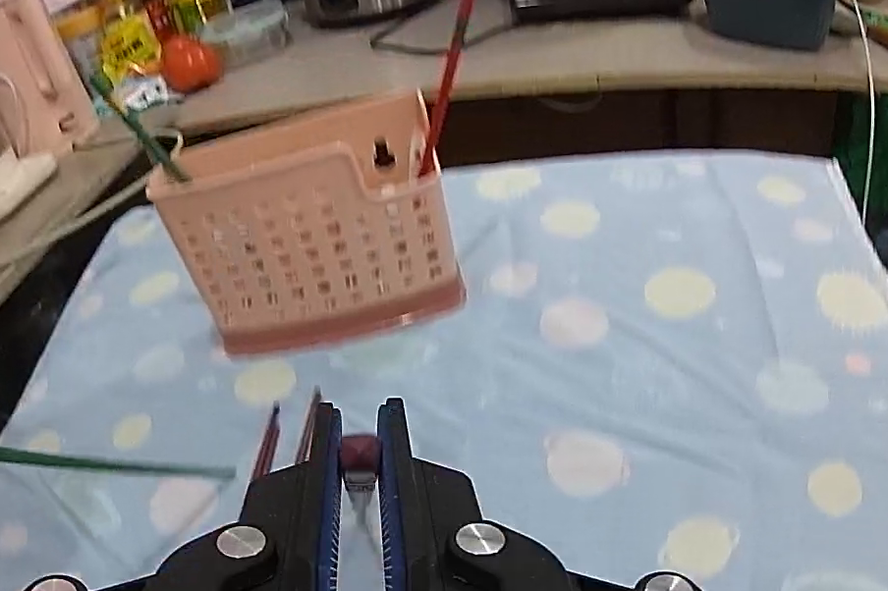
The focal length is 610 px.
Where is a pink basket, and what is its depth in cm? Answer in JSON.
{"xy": [305, 227], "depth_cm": 38.5}
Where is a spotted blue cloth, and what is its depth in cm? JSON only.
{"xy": [682, 368], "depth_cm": 33.1}
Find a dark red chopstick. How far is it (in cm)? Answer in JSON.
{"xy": [436, 120], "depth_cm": 39.0}
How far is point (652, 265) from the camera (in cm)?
41.0
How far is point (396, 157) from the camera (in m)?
0.424
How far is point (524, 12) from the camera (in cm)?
79.6
